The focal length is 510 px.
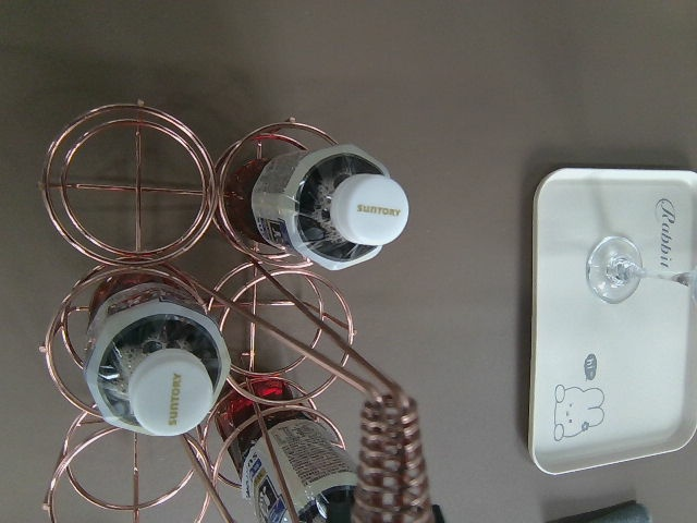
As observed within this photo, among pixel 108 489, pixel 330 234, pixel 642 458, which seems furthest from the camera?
pixel 642 458

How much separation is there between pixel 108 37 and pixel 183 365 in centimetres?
29.8

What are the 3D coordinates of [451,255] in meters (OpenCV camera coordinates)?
(0.096, -0.008, 0.475)

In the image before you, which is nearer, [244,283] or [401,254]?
[244,283]

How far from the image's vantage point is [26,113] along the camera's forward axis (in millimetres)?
366

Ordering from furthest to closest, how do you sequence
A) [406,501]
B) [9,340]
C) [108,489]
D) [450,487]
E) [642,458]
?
[642,458] > [450,487] > [108,489] > [9,340] > [406,501]

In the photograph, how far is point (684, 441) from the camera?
0.571 m

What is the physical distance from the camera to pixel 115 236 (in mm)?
390

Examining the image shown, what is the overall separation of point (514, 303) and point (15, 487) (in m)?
0.453

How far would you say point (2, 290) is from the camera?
37.1 centimetres

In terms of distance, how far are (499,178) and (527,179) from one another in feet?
0.103

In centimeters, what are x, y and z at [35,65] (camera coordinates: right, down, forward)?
(-22.7, -14.4, 36.5)

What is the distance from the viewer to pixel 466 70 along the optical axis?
1.523 ft

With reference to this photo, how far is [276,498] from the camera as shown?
0.289 metres

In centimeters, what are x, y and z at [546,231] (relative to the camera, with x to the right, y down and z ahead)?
(19.5, -3.3, 50.3)

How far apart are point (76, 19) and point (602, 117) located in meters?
0.479

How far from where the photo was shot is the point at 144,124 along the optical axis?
1.257 ft

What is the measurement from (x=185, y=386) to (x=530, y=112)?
421mm

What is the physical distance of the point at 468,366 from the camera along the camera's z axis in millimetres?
490

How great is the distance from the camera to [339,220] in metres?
0.219

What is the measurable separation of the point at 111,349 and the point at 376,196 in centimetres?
12.9

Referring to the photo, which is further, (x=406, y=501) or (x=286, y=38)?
(x=286, y=38)

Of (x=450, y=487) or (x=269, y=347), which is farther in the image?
(x=450, y=487)
